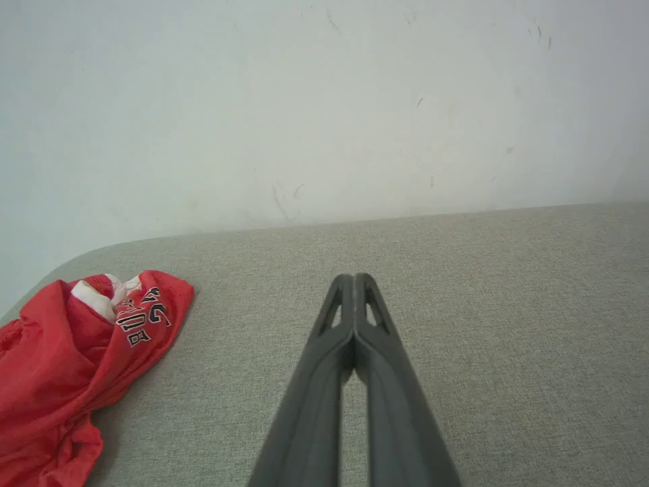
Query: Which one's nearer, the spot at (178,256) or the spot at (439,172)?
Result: The spot at (178,256)
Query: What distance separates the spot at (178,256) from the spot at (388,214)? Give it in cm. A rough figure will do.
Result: Approximately 34 cm
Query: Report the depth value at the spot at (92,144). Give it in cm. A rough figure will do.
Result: Approximately 54 cm
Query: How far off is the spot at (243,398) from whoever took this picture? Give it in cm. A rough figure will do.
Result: Approximately 24 cm
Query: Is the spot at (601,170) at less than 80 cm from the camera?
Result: Yes
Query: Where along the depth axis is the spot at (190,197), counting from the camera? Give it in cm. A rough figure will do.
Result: Approximately 59 cm
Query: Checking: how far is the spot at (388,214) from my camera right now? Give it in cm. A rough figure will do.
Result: Approximately 59 cm
